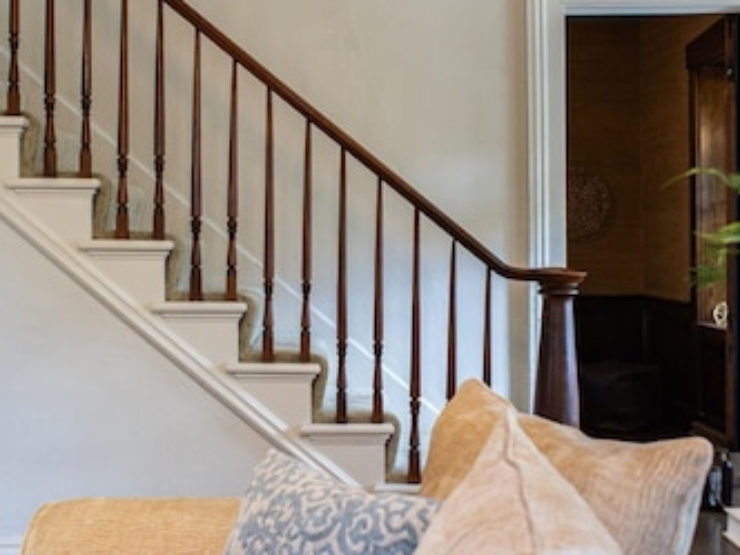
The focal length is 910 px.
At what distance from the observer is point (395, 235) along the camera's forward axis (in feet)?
12.3

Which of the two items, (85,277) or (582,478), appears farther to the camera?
(85,277)

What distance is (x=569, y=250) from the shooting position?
611 centimetres

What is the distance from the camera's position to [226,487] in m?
3.01

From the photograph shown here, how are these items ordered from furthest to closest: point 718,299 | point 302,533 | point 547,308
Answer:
1. point 718,299
2. point 547,308
3. point 302,533

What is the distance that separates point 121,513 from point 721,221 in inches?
133

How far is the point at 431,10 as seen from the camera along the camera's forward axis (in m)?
3.71

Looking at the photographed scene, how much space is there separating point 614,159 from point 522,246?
285 cm

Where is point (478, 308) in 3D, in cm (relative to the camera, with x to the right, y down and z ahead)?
(45, 13, 377)

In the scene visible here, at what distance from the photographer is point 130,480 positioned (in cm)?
302

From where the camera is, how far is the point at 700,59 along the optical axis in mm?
4457

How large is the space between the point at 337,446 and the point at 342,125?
1388 millimetres

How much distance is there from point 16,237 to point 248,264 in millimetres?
1055

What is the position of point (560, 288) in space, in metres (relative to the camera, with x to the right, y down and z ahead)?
(0.56, 0.03, 2.69)

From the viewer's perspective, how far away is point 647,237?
20.0ft

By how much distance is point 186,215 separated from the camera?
148 inches

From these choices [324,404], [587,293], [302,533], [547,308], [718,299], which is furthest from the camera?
[587,293]

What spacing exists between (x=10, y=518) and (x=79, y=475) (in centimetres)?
27

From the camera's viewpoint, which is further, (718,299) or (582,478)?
(718,299)

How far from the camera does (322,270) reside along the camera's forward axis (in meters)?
3.75

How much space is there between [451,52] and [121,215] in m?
1.56

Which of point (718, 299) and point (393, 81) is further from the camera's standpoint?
point (718, 299)

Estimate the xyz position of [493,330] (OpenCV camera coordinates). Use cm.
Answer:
(51, 22, 377)
